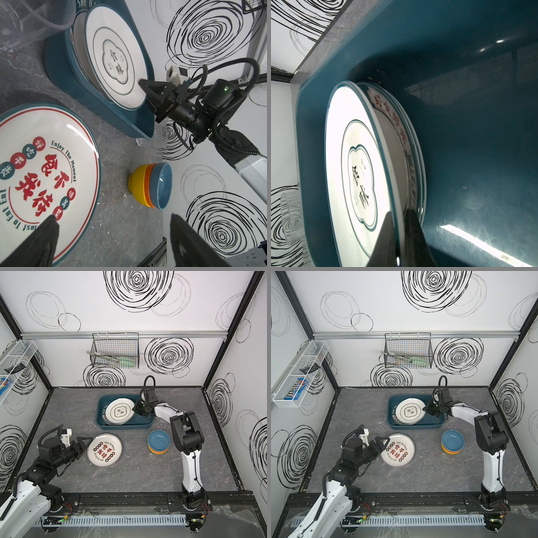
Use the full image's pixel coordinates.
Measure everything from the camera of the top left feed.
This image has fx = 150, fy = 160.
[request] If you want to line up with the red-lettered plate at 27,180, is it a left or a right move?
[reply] left
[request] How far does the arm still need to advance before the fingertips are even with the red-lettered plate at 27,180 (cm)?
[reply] ~8 cm
